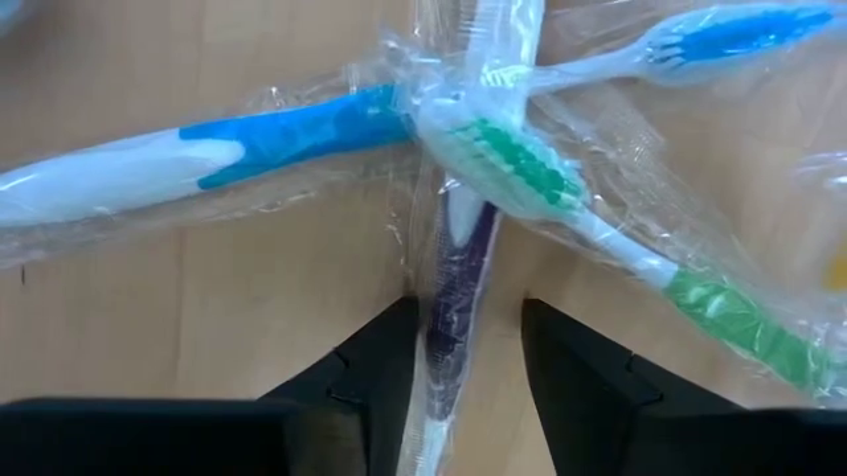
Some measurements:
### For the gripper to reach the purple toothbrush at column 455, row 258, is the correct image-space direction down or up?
up

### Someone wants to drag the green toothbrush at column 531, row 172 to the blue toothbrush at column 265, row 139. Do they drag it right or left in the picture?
left

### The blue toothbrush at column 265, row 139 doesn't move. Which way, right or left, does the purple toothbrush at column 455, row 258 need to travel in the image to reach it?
left

